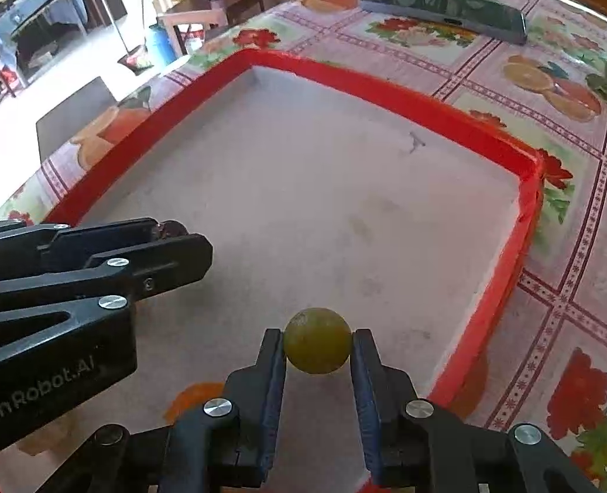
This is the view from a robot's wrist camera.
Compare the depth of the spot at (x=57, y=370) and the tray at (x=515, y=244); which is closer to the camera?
The spot at (x=57, y=370).
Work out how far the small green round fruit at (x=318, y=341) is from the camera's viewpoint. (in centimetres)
Approximately 11.2cm.
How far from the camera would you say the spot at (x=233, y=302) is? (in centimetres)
Approximately 15.4cm.
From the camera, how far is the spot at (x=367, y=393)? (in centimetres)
Approximately 8.7cm.
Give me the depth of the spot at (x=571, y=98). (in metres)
Approximately 0.201m.
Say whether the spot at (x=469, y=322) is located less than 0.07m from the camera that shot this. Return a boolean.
False
